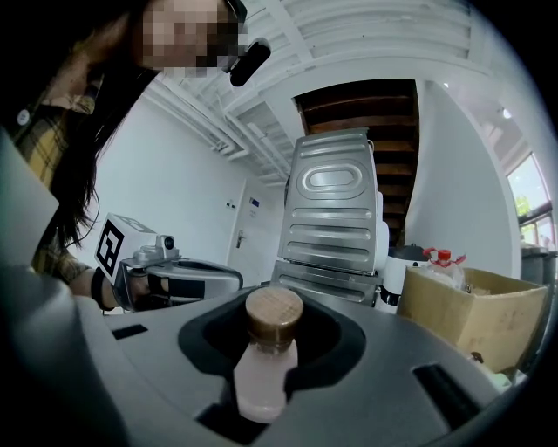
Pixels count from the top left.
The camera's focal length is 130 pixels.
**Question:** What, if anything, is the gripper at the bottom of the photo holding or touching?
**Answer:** A pale pink bottle with a wooden cap

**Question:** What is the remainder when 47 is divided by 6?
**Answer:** The remainder is 5.

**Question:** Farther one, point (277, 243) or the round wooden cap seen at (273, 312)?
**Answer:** Point (277, 243).

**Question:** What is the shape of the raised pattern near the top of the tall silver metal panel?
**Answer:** The raised pattern is an elongated oval.

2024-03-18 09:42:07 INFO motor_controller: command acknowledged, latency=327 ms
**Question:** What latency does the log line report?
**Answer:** The log line reports a latency of 327 ms.

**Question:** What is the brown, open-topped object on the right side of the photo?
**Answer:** A cardboard box

